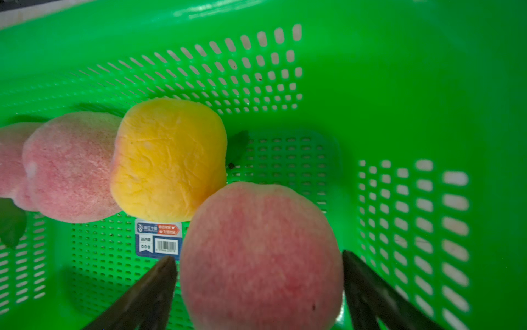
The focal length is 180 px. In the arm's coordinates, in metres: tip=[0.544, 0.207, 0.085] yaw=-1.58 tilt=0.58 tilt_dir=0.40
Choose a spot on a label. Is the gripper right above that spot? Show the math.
Label: pixel (158, 237)
Where the gripper would land: (259, 265)
Offset right in the image ≈ -0.114 m
Offset up in the image ≈ -0.014 m, after correcting for the viewing angle (in raw pixels, the point is above the landing spot)
Image right, in the arm's axes = (cos(yaw), sin(yaw)) = (cos(-1.58), sin(-1.58)) = (-0.009, -1.000)
Image up, in the arm's axes = (-sin(yaw), cos(yaw)) = (1.000, -0.009)
Move = offset right × image right + offset up × image up = -0.114 × (-0.009, -1.000) + (-0.014) × (1.000, -0.009) = (-0.013, 0.114) m
New position = tip + move = (0.544, 0.207) + (-0.013, 0.114) = (0.531, 0.321) m
Length of the move = √((-0.013)² + 0.114²) = 0.115 m
Lined up (within 0.02 m)? 0.115 ≥ 0.02, so no
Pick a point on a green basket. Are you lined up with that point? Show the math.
Green basket: pixel (339, 60)
Where the gripper would land: (259, 265)
Offset right in the image ≈ 0.038 m
Offset up in the image ≈ 0.089 m
Image right, in the arm's axes = (cos(yaw), sin(yaw)) = (cos(-1.58), sin(-1.58)) = (-0.009, -1.000)
Image up, in the arm's axes = (-sin(yaw), cos(yaw)) = (1.000, -0.009)
Move = offset right × image right + offset up × image up = 0.038 × (-0.009, -1.000) + 0.089 × (1.000, -0.009) = (0.089, -0.039) m
New position = tip + move = (0.544, 0.207) + (0.089, -0.039) = (0.633, 0.168) m
Length of the move = √(0.089² + (-0.039)²) = 0.097 m
Lined up (within 0.02 m)? 0.097 ≥ 0.02, so no
